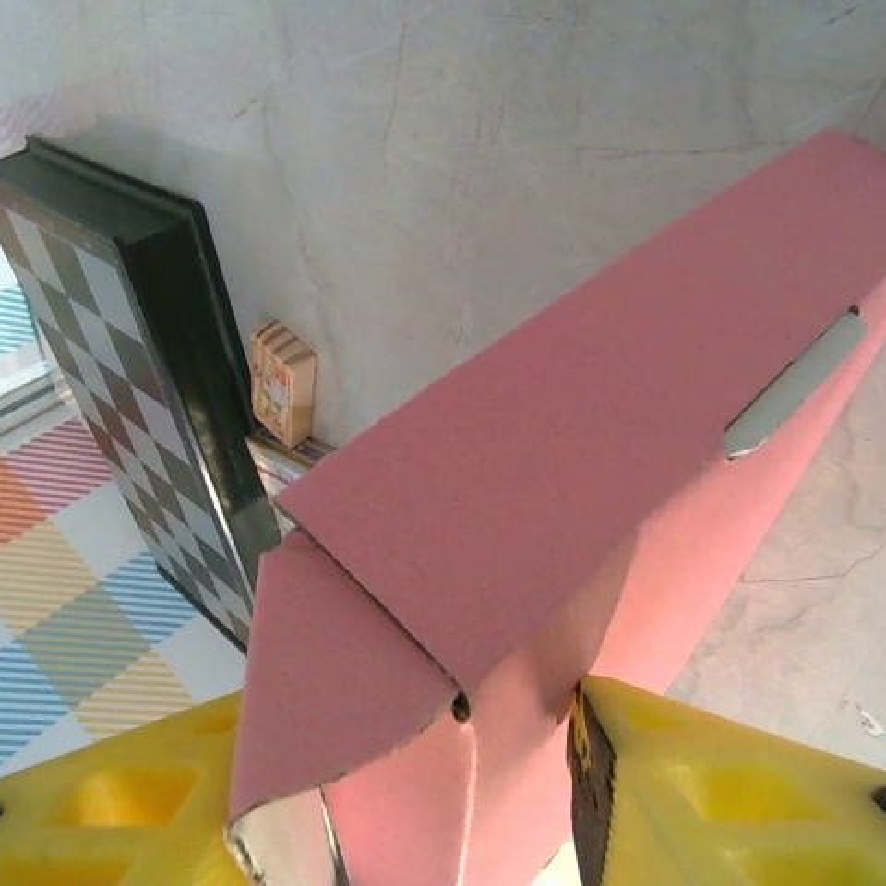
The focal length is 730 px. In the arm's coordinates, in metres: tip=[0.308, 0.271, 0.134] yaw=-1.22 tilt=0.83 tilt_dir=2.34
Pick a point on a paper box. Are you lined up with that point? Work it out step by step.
Paper box: at (615, 425)
Spot straight below the gripper: (827, 326)
Error right in the picture ~ 0.000 m
Error up in the picture ~ 0.030 m (measured parallel to the ground, though from here the point appears below the landing spot)
Picture right, in the arm's axes = (cos(yaw), sin(yaw)) = (cos(-1.22), sin(-1.22)) = (0.344, -0.939)
Picture up, in the arm's axes = (-sin(yaw), cos(yaw)) = (0.939, 0.344)
Move = error right * picture right + error up * picture up = 0.000 * (0.344, -0.939) + 0.030 * (0.939, 0.344) = (0.028, 0.010) m
Goal = tip + move = (0.308, 0.271) + (0.028, 0.010) = (0.336, 0.281) m
Distance to move = sqrt(0.028**2 + 0.010**2) = 0.030 m
Lined up (within 0.02 m)? 0.030 >= 0.02, so no
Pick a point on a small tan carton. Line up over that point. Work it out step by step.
Small tan carton: at (283, 384)
Spot straight below the gripper: (827, 326)
Error right in the picture ~ -0.192 m
Error up in the picture ~ -0.112 m
Picture right, in the arm's axes = (cos(yaw), sin(yaw)) = (cos(-1.22), sin(-1.22)) = (0.344, -0.939)
Picture up, in the arm's axes = (-sin(yaw), cos(yaw)) = (0.939, 0.344)
Move = error right * picture right + error up * picture up = -0.192 * (0.344, -0.939) + (-0.112) * (0.939, 0.344) = (-0.171, 0.142) m
Goal = tip + move = (0.308, 0.271) + (-0.171, 0.142) = (0.137, 0.413) m
Distance to move = sqrt((-0.171)**2 + 0.142**2) = 0.222 m
Lined up before moving (within 0.02 m)? 0.222 >= 0.02, so no
